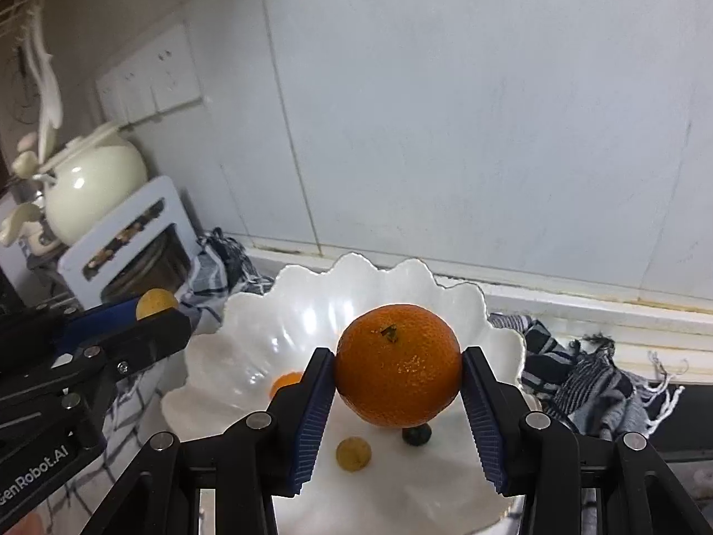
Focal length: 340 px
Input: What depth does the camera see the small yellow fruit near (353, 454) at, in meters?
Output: 0.219 meters
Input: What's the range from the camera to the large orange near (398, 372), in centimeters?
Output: 10.1 centimeters
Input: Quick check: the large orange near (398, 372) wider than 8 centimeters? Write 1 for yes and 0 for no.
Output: 0
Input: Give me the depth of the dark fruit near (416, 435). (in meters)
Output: 0.236 meters
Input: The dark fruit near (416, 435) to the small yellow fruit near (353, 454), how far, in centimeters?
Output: 5.0 centimeters
